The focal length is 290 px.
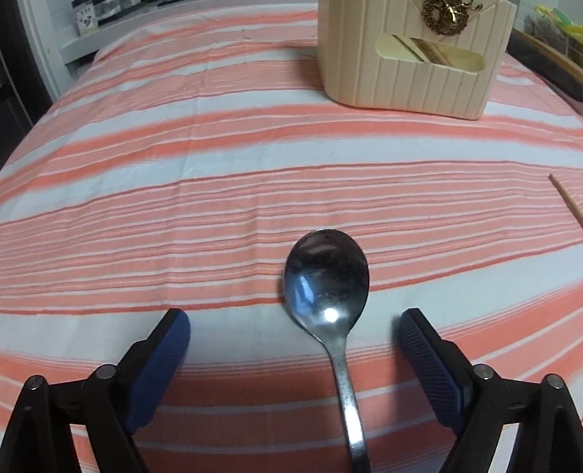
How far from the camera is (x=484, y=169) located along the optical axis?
17.1cm

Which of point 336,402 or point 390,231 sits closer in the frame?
point 336,402

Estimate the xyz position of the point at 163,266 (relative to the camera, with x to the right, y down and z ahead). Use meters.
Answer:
(-0.064, 0.015, 0.132)

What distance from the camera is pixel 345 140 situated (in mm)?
186

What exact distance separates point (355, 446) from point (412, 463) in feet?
0.084

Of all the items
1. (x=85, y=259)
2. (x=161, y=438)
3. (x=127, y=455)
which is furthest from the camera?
(x=85, y=259)

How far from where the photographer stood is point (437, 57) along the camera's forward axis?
0.550 ft

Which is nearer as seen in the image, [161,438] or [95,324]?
[161,438]

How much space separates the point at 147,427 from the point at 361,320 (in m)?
0.103

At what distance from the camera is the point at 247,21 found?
0.411 meters

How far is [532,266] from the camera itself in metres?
0.124

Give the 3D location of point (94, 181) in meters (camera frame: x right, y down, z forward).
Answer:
(-0.146, -0.040, 0.172)

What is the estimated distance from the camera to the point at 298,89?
23.1cm

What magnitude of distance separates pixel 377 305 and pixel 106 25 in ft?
2.631

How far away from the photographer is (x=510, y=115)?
0.225 meters

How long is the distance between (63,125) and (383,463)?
402 millimetres

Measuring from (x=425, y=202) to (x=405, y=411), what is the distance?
0.374 feet

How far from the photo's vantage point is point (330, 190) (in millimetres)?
159

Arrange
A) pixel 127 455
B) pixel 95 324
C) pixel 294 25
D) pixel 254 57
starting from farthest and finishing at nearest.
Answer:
pixel 294 25 > pixel 254 57 > pixel 95 324 > pixel 127 455

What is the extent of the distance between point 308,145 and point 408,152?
6.9cm

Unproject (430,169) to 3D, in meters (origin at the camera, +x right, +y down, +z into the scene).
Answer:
(0.092, -0.044, 0.169)

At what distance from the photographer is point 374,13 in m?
0.146

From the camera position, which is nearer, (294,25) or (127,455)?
(127,455)
